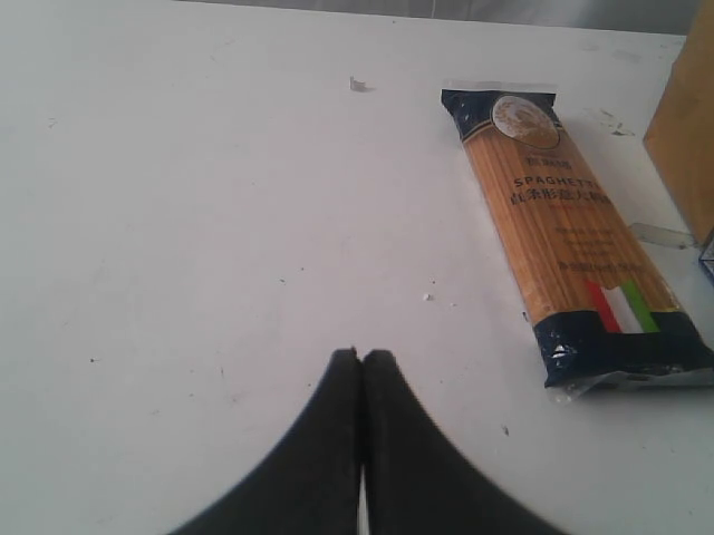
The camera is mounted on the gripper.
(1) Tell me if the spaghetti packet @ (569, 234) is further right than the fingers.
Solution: Yes
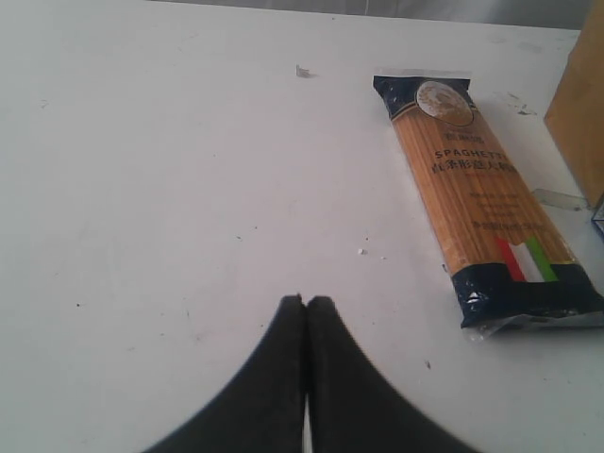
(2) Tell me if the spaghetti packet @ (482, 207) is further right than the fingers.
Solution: Yes
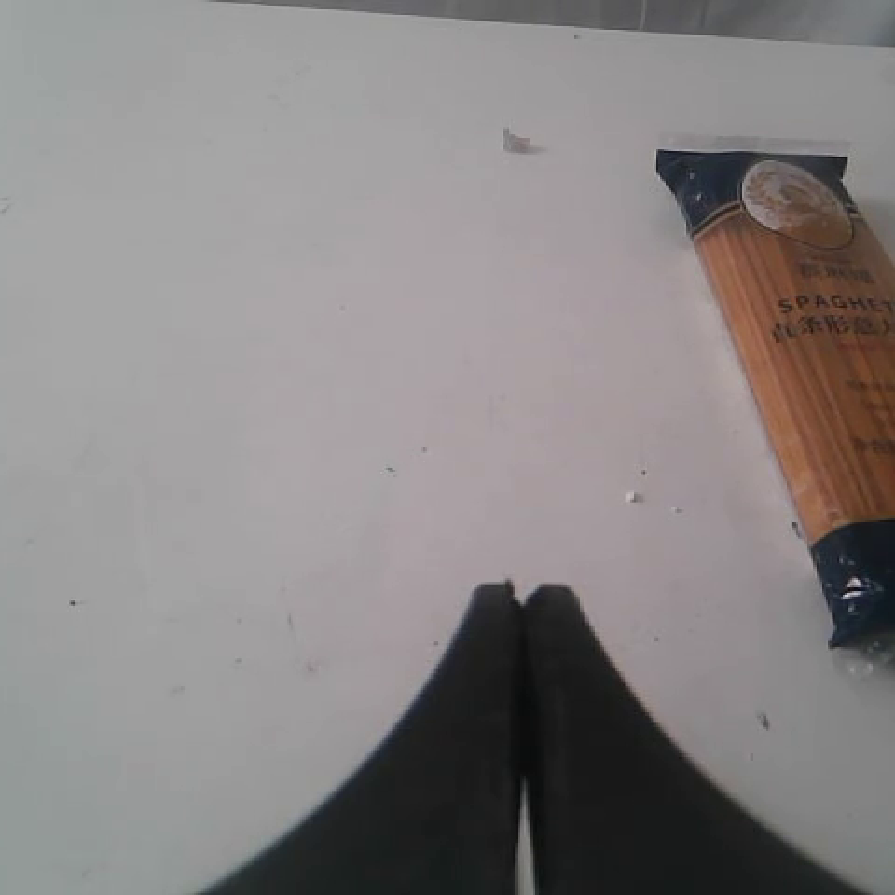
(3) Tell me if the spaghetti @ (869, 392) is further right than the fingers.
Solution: Yes
